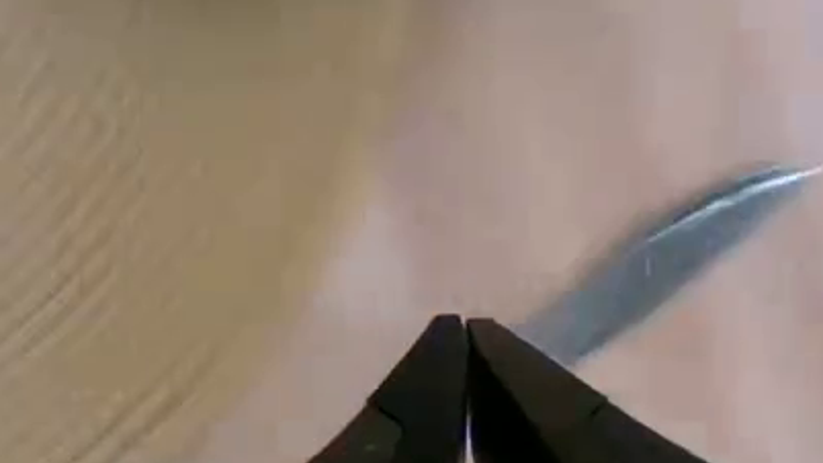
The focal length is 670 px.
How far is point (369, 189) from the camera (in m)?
0.177
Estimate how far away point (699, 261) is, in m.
0.205
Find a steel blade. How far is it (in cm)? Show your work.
Pixel: (670, 255)
Edge pixels: (645, 220), (691, 278)
Size in pixels = √((691 - 645)² + (278 - 220)²) = 74 px
Real size ≈ 2.3 cm
Depth = focal length · real size / size in pixels = 670 · 2.3 / 74 = 20.8 cm
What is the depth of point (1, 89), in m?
0.154
